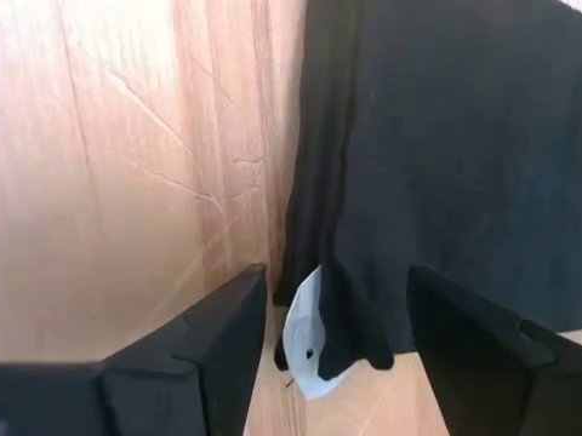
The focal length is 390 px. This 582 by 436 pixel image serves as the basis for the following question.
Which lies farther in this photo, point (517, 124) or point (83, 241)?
point (517, 124)

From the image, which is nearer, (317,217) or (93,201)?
(93,201)

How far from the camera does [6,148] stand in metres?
0.077

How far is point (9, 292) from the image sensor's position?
81 mm

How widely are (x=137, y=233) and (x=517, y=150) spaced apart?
129mm

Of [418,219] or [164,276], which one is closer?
[164,276]

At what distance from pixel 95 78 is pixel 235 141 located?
0.033m

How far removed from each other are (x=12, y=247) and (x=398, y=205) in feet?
0.322

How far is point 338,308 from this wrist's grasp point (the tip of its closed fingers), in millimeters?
8

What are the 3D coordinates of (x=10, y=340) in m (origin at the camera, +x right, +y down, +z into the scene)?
(-0.059, 0.026, 0.082)

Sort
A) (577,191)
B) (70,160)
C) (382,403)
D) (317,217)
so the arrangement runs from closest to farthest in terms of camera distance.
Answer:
(70,160), (317,217), (382,403), (577,191)

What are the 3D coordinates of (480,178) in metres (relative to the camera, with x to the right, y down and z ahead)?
(0.066, -0.014, 0.133)

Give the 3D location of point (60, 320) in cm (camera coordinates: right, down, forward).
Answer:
(-5.0, 2.2, 8.5)

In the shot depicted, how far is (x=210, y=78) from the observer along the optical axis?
9.1 centimetres

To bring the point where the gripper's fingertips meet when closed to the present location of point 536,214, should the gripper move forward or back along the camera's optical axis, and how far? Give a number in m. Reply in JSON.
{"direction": "forward", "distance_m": 0.037}

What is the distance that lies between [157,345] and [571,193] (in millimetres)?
166

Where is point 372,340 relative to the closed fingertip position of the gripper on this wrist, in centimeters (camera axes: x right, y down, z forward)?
(1.1, 1.8, 0.4)

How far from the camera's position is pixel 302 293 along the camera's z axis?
103 mm

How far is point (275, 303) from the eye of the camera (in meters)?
0.107

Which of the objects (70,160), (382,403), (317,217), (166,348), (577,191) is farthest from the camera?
(577,191)

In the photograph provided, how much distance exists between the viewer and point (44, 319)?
3.30 inches

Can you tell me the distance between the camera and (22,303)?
0.082 m

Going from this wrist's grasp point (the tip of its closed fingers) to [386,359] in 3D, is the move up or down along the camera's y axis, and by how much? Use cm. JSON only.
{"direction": "down", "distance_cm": 2.5}

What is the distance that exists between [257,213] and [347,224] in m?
0.027

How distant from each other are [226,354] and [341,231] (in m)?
0.053

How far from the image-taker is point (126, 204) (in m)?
0.087

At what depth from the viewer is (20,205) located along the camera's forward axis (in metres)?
0.079
